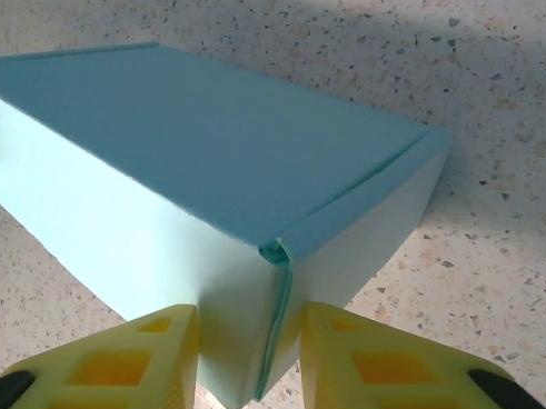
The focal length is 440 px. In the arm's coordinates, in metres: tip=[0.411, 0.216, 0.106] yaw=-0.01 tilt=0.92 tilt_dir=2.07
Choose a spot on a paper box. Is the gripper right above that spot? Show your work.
Paper box: pixel (178, 176)
Where the gripper would land: (247, 325)
Gap right in the picture ≈ -0.011 m
Gap up in the picture ≈ 0.033 m
Picture right, in the arm's axes = (cos(yaw), sin(yaw)) = (cos(-0.01), sin(-0.01)) = (1.000, -0.010)
Picture up, in the arm's axes = (-sin(yaw), cos(yaw)) = (0.010, 1.000)
Move = gap right · picture right + gap up · picture up = -0.011 · (1.000, -0.010) + 0.033 · (0.010, 1.000) = (-0.011, 0.033) m
New position = tip + move = (0.411, 0.216) + (-0.011, 0.033) = (0.400, 0.249) m
Distance to move = √((-0.011)² + 0.033²) = 0.035 m
Lined up (within 0.02 m)? 0.035 ≥ 0.02, so no
